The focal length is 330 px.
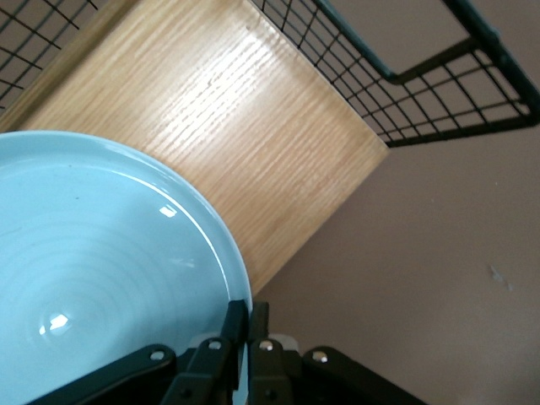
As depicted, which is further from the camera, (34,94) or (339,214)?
(339,214)

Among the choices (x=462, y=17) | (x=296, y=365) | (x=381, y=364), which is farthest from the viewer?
(x=381, y=364)

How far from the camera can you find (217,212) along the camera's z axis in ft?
0.561

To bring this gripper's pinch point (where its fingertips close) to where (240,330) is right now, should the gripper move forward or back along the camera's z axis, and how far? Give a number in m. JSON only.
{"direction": "back", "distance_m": 0.030}

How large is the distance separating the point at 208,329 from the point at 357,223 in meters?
0.221

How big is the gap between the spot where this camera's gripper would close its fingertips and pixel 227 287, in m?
0.021

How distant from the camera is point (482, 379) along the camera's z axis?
38.8 centimetres

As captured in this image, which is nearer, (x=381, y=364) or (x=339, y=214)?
(x=339, y=214)

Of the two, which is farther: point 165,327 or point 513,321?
point 513,321

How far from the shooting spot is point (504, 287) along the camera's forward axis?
0.378 m

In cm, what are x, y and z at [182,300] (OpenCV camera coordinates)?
(-4.7, 5.1, 17.0)

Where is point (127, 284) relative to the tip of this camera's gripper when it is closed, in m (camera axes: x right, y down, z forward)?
(-0.064, -0.018, 0.004)

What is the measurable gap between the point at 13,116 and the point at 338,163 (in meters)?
0.161

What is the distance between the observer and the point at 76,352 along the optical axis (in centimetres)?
16.5

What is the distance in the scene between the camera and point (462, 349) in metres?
0.380

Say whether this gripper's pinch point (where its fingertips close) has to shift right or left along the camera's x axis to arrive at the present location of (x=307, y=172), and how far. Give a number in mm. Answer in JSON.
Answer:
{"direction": "right", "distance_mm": 30}

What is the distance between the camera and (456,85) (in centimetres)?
34.4

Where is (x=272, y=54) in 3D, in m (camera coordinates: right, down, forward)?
(0.000, -0.075, 0.164)

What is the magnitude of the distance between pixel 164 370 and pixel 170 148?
10.2 cm

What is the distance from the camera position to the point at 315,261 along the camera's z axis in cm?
34.8

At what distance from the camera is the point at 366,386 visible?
9.6cm

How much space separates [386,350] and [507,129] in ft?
1.090

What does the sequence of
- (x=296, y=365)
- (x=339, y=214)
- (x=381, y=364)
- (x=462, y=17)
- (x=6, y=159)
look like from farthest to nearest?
(x=381, y=364) → (x=339, y=214) → (x=6, y=159) → (x=296, y=365) → (x=462, y=17)

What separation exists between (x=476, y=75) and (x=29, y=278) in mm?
423

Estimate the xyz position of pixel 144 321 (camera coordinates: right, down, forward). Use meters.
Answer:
(-0.067, 0.061, 0.170)

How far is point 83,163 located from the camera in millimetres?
157

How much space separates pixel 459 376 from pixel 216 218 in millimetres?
389
